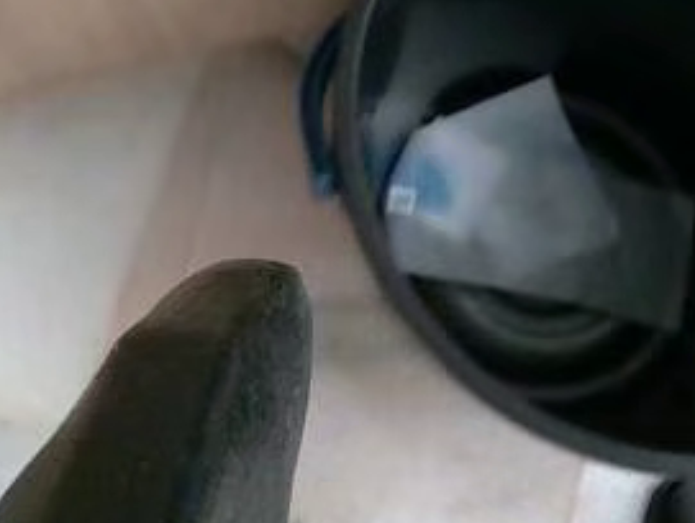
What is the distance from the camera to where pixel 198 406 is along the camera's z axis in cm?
7.1

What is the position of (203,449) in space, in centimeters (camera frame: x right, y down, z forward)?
(-0.9, 1.2, 6.7)

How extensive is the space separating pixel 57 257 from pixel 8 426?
11.0 centimetres

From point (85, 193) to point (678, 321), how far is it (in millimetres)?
398

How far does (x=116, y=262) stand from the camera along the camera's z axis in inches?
27.36

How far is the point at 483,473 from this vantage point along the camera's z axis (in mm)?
665

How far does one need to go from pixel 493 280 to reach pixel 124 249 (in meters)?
0.241

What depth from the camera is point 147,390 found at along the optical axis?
73 mm

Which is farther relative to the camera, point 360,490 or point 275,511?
point 360,490

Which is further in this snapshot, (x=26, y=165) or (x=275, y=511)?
(x=26, y=165)

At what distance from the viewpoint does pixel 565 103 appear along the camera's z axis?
687 millimetres

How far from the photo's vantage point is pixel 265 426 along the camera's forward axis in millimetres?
82

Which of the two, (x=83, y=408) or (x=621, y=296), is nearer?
(x=83, y=408)

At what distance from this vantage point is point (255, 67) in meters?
0.714

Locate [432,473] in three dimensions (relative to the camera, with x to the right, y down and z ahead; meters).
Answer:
(0.056, 0.134, 0.666)

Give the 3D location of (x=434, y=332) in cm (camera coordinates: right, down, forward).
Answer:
(3.5, 2.7, 40.4)

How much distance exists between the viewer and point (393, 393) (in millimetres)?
676

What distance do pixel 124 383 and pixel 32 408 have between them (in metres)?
0.639

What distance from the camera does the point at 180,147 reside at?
0.706m

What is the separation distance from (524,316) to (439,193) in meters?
0.097
